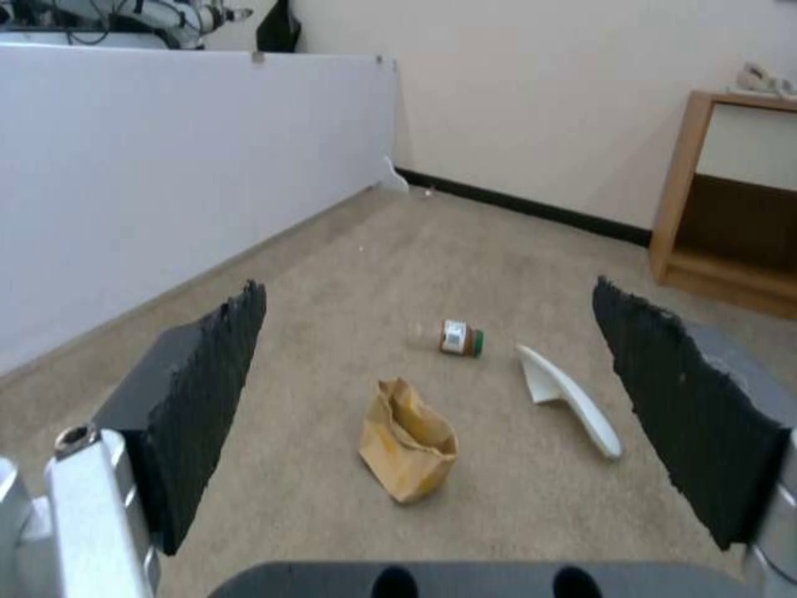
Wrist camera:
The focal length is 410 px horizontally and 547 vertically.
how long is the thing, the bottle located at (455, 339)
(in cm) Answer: 9.4 cm
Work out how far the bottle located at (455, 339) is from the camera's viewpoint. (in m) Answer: 0.882 m
